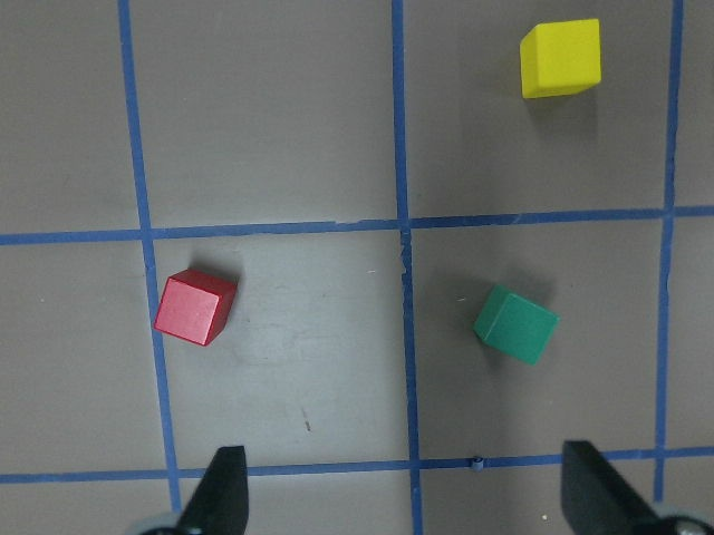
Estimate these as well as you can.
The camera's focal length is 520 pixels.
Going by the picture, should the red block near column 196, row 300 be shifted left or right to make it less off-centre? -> right
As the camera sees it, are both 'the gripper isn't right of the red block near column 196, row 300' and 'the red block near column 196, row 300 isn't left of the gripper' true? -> no
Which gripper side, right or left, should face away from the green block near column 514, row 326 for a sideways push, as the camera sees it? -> left
